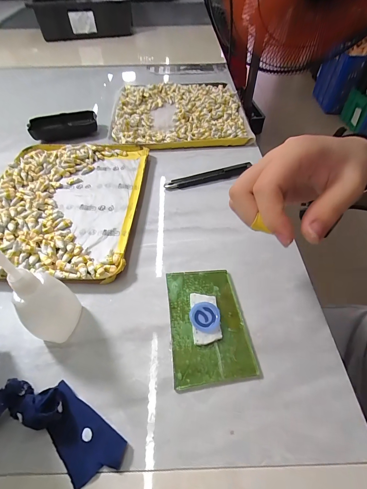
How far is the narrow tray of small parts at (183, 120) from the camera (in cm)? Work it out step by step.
Opposite edges: (110, 124), (246, 118)
True size ≈ 25.7 cm
Size in pixels = √((246 - 110)² + (124 - 118)²) = 136 px
Focal length ≈ 250 px
Distance from the camera = focal length × true size / size in pixels = 250 × 25.7 / 136 = 47.2 cm
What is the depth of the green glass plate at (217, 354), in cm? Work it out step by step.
Opposite edges: (213, 270), (213, 386)
True size ≈ 10.7 cm
Size in pixels = 386 - 270 = 116 px
Distance from the camera = focal length × true size / size in pixels = 250 × 10.7 / 116 = 23.1 cm
